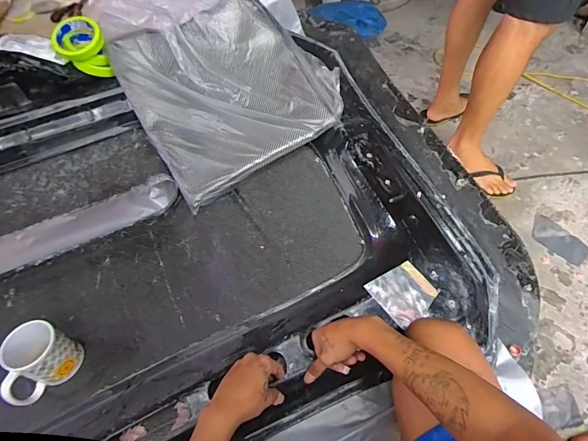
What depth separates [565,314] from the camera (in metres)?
0.905

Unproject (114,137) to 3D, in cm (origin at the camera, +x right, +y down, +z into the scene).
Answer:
(-39.3, -18.4, 83.9)

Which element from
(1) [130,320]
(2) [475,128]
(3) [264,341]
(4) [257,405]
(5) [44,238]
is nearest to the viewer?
(4) [257,405]

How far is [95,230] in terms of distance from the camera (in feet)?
2.679

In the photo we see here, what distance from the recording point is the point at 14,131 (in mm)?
783

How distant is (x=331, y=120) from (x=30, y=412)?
0.747 metres

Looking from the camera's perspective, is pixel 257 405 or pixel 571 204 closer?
pixel 257 405

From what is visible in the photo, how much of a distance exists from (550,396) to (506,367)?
0.309 m

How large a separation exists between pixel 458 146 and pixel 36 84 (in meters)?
1.119

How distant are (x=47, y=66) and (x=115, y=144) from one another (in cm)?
18.8

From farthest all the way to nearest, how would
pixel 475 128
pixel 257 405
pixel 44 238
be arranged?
pixel 475 128, pixel 44 238, pixel 257 405

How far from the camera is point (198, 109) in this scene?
812mm

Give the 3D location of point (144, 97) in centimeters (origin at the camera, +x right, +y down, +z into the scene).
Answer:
(-31.1, -25.9, 79.2)

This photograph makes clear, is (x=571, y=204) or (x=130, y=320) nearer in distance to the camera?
(x=130, y=320)

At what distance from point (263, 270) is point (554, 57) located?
5.371ft

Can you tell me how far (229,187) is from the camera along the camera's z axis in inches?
31.03

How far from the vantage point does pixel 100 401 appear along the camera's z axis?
24.51 inches

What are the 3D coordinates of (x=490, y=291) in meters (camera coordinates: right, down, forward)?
(0.381, 0.137, 0.688)

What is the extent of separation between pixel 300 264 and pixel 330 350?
209mm

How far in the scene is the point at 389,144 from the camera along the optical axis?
79.4cm

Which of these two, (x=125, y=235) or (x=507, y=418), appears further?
(x=125, y=235)

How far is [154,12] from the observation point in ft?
2.658

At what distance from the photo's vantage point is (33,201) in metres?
0.758
